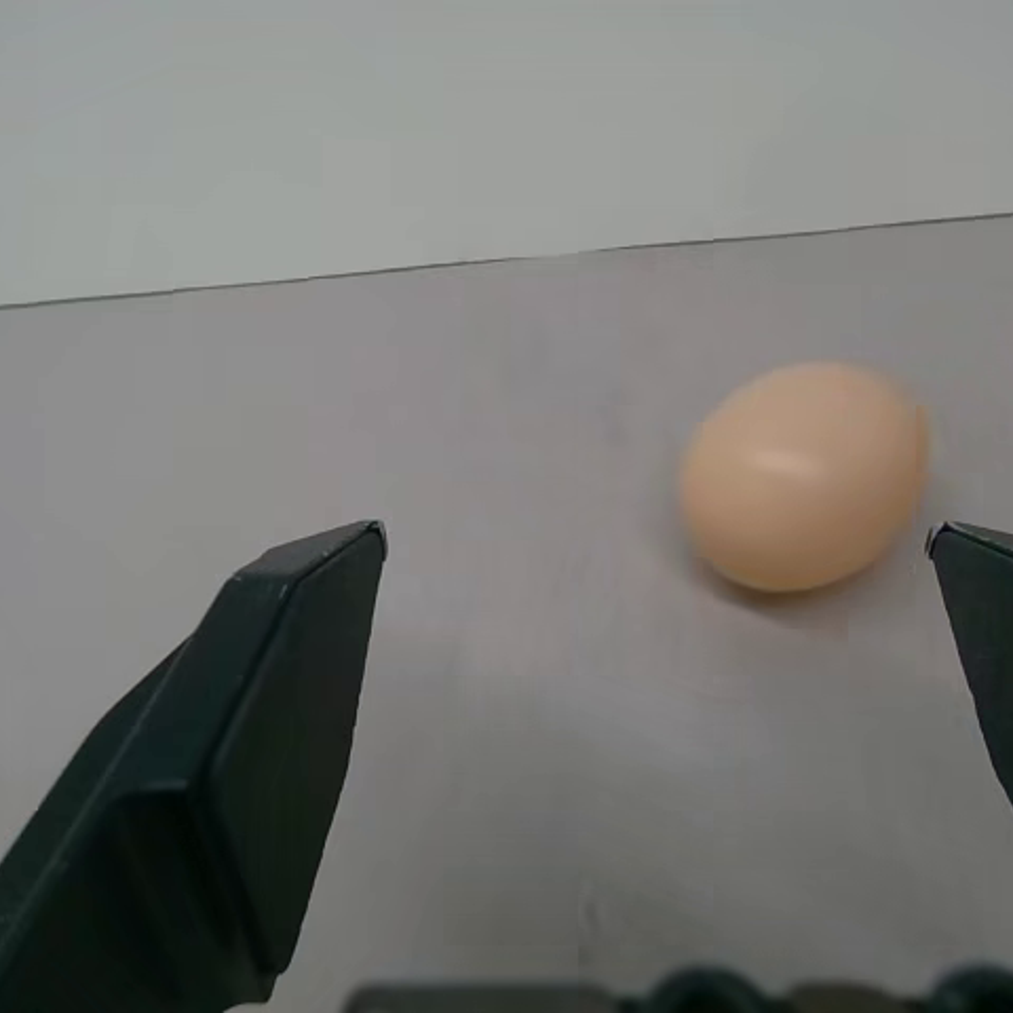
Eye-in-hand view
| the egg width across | 0.043 m. |
